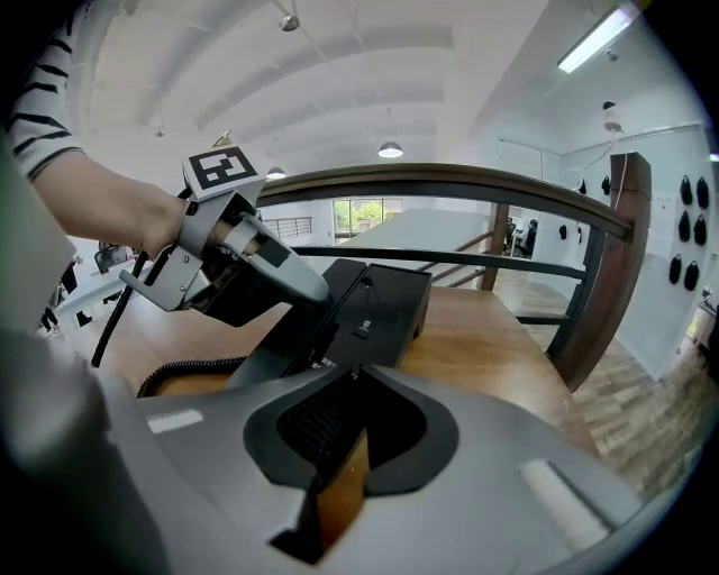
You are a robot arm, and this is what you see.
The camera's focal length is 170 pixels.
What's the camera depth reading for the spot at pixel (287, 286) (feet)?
I'd say 0.4 ft.
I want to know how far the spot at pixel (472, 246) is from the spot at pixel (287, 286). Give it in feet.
Straight line: 6.8 ft.
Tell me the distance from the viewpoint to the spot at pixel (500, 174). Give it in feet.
1.0 ft or so.
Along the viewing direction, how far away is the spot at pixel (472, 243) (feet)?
The depth is 5.4 ft.
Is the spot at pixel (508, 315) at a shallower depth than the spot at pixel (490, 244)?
Yes
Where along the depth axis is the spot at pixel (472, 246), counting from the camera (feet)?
Somewhere near 5.4 ft.
